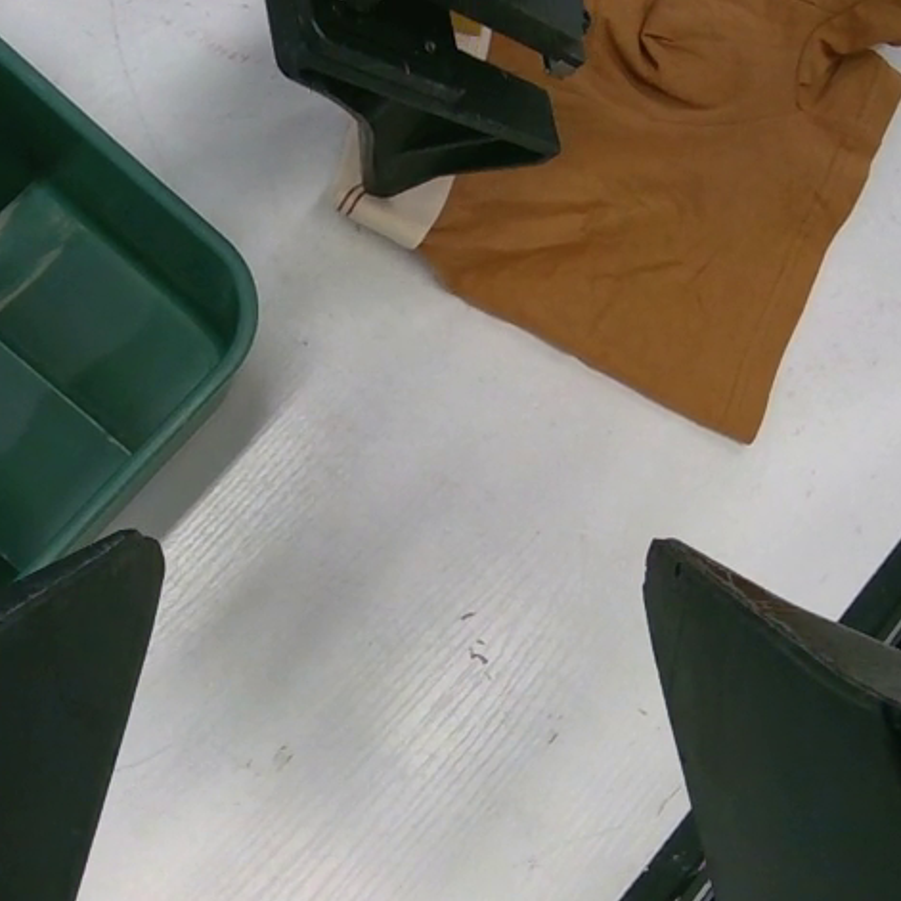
Measured sideways from the fingers, the position of the underwear near column 672, row 220 is 4 inches to the right.
To reach the green tray near column 175, row 240, the hand has to go left.
Measured along the approach axis, the fingertips are short of the underwear near column 672, row 220 by 9 inches.
The forward distance from the fingertips along the approach axis to the green tray near column 175, row 240 is 5 inches.
